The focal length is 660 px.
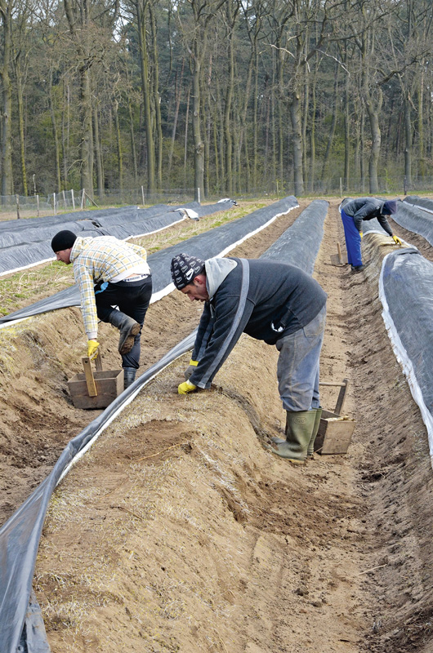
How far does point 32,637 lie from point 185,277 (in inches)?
95.7

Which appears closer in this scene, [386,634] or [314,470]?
[386,634]

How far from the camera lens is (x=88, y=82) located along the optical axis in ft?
94.4

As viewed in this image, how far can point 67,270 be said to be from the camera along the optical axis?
1169 centimetres

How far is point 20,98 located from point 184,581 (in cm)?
3745

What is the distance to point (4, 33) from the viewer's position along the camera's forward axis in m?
30.9

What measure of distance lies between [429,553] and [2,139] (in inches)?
1483

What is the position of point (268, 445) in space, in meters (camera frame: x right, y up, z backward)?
(0.41, -0.93, -5.16)

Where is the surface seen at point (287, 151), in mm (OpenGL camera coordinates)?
(5917, 14673, -55219)

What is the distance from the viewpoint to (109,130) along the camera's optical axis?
4894 cm

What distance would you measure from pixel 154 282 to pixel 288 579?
21.9ft

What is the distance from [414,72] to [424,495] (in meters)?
42.1

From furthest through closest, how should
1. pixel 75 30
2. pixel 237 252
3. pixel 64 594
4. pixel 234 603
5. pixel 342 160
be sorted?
pixel 342 160
pixel 75 30
pixel 237 252
pixel 234 603
pixel 64 594

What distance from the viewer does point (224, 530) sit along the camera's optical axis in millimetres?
3732

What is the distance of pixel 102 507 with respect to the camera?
11.3 ft

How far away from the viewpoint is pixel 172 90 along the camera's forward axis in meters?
52.2

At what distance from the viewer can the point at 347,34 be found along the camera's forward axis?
138 ft

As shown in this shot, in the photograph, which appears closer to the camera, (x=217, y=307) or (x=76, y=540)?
(x=76, y=540)

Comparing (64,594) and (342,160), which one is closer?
(64,594)

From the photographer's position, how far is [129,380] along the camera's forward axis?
6.02 metres

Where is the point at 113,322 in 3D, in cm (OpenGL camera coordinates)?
(-89, 4, -571)

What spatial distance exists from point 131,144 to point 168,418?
49.8 meters

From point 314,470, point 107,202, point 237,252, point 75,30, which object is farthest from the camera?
point 107,202
